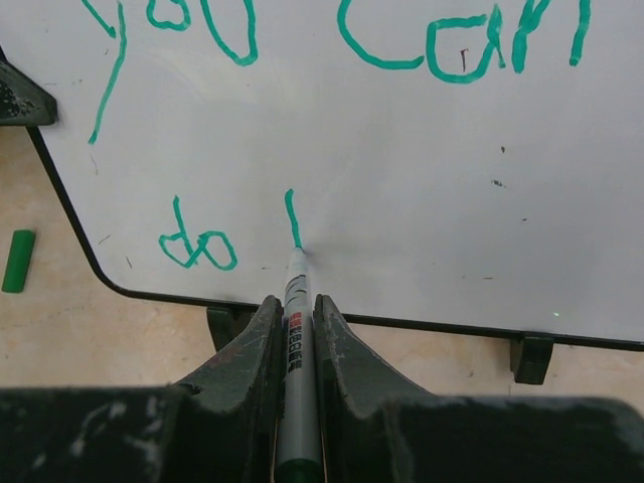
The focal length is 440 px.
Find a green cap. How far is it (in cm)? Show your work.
Pixel: (21, 236)
Edges: (12, 292), (25, 229)
Apparent size = sqrt((25 - 12)^2 + (292 - 229)^2) = 64 px
Real size ≈ 4.3 cm
Depth = focal length * real size / apparent size = 440 * 4.3 / 64 = 29.6 cm
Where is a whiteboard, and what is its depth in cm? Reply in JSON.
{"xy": [499, 140], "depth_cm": 15.9}
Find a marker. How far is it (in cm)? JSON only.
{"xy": [300, 448], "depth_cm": 7.3}
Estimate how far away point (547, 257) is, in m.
0.182
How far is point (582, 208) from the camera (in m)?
0.166
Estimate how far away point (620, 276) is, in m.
0.179
